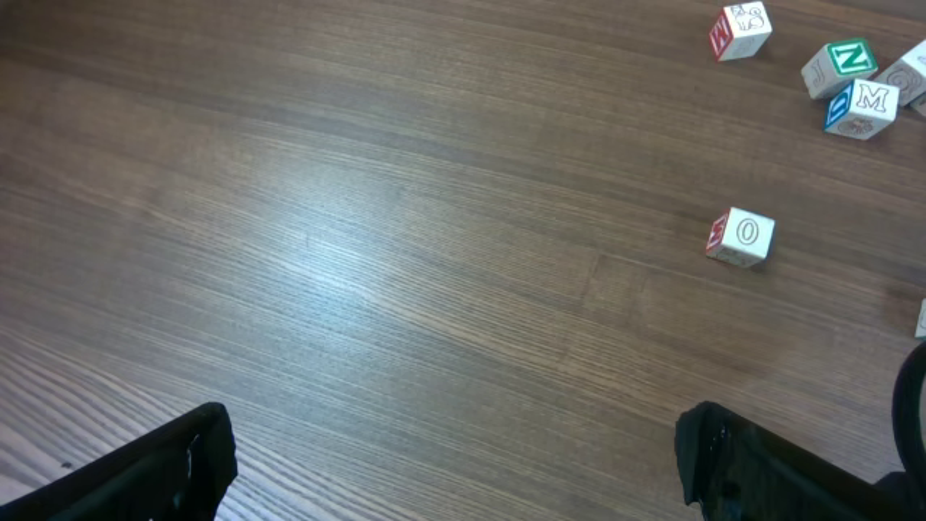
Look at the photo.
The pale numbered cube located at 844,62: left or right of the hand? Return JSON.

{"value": "right"}

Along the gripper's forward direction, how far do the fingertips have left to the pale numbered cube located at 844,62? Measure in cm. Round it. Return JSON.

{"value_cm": 31}

